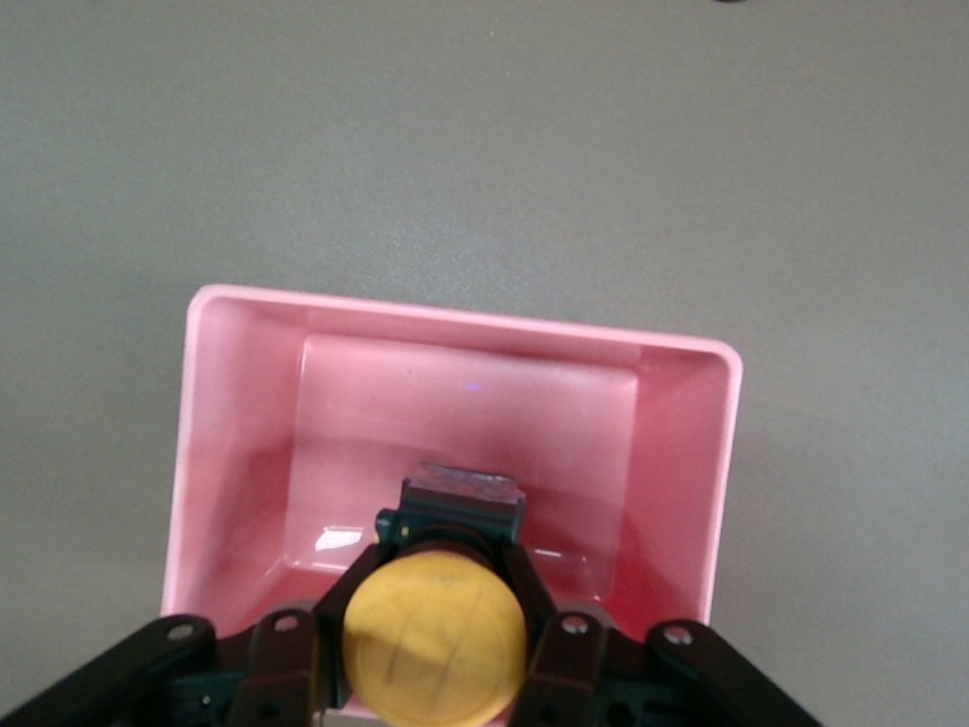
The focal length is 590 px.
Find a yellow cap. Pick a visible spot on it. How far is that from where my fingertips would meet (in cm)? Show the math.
Where the fingertips would meet: at (449, 579), depth ≈ 16.4 cm
Yellow cap: at (435, 650), depth ≈ 11.9 cm
Ahead = object depth - fingertip depth = 11.9 - 16.4 = -4.5 cm
Right of the fingertips ≈ 0.0 cm
Down from the fingertips ≈ -0.2 cm
Total distance = sqrt(ahead^2 + right^2 + down^2) = sqrt((-4.5)^2 + 0.0^2 + (-0.2)^2) = 4.5 cm
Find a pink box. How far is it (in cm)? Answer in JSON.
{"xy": [318, 397], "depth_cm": 21.8}
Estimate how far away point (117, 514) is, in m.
0.222
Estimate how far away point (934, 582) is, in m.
0.223
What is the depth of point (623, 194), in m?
0.220
